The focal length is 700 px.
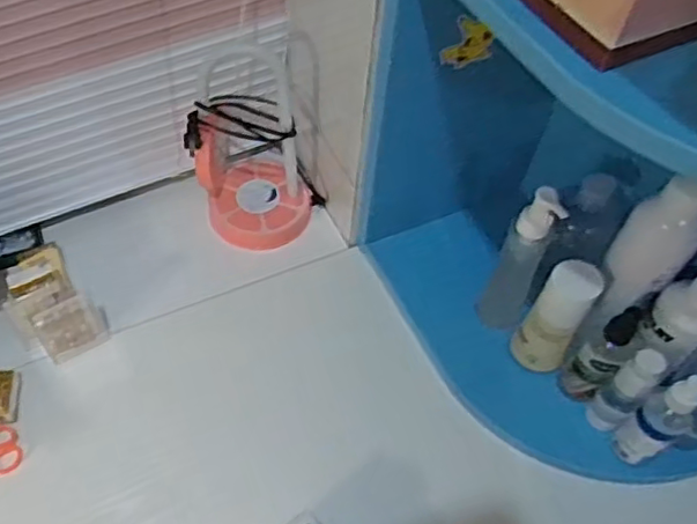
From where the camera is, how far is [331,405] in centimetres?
74.7

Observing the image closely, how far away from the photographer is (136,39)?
74.1cm

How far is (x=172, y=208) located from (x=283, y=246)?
5.85 inches

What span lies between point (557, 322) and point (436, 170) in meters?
0.198

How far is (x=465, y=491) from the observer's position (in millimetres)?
708

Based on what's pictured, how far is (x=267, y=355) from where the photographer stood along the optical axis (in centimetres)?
76.7

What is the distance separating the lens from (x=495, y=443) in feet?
2.433

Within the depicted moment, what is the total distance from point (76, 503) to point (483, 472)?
1.330 feet

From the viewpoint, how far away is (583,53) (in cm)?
45.4

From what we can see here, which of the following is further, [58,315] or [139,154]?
[139,154]

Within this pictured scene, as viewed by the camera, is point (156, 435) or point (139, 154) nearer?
point (156, 435)

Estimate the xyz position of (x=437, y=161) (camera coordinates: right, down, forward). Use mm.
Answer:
(87, -106, 770)

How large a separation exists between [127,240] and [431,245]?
0.367m

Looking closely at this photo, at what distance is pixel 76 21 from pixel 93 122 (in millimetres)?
133

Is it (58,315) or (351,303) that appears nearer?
(58,315)

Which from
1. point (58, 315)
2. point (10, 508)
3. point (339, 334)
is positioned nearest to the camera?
point (10, 508)

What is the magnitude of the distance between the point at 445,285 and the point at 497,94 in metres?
0.237

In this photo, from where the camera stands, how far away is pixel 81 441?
69.1 centimetres

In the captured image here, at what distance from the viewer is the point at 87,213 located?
0.839 m

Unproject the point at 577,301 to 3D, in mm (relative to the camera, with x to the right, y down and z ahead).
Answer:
(195, 35, 675)

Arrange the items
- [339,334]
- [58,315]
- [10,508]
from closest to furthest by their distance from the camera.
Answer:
[10,508] < [58,315] < [339,334]

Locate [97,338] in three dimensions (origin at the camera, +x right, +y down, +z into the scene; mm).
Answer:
(-288, 88, 757)

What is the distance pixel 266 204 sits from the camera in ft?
2.893
